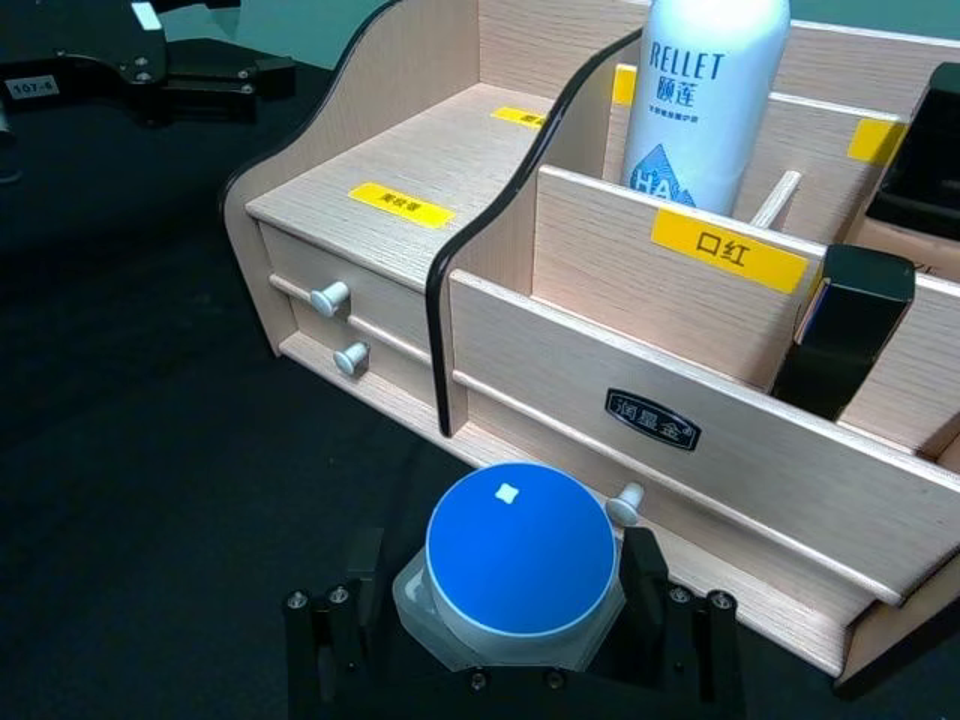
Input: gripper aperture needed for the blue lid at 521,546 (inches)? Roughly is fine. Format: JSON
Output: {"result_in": 2}
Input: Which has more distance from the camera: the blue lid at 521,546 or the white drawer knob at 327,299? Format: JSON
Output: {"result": "white drawer knob"}
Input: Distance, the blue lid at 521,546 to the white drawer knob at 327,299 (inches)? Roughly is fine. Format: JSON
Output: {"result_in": 5}
